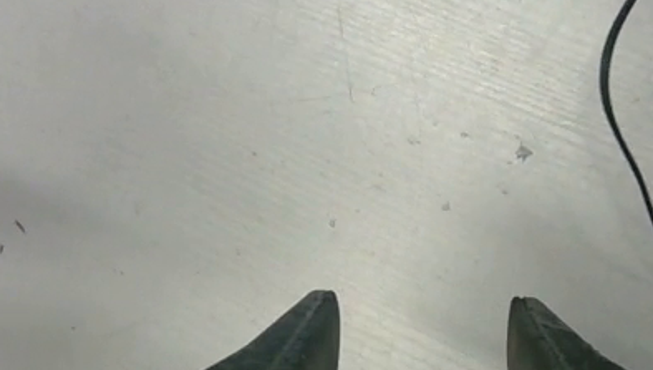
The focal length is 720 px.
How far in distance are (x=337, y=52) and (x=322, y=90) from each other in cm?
1.4

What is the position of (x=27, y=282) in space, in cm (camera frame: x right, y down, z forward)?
(-10.9, 3.7, 28.4)

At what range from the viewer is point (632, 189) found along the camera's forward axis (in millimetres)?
223

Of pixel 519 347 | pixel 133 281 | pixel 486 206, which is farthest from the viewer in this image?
pixel 133 281

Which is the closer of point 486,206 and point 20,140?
point 486,206

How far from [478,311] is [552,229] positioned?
3.7 centimetres

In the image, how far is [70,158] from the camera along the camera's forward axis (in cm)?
27.8

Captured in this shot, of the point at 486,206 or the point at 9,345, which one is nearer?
the point at 486,206

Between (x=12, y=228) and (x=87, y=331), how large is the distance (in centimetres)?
4.8

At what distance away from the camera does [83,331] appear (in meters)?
0.278

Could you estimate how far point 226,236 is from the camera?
0.262 meters

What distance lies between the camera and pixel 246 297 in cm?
26.0

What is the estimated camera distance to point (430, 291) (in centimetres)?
24.2

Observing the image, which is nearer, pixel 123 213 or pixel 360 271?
pixel 360 271

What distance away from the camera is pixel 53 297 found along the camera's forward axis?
11.06 inches

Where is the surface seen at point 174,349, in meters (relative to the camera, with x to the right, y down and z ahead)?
(-0.053, 0.059, 0.268)

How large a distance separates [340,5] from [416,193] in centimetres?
6.9

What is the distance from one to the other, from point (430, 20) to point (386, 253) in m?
0.080

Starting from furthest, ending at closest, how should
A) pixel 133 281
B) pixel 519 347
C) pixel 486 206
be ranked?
pixel 133 281 > pixel 486 206 > pixel 519 347

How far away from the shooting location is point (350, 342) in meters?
0.249

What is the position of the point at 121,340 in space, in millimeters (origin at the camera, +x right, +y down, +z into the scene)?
(-73, 57, 273)

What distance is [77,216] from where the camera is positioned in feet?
0.912

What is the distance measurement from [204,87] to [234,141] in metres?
0.022
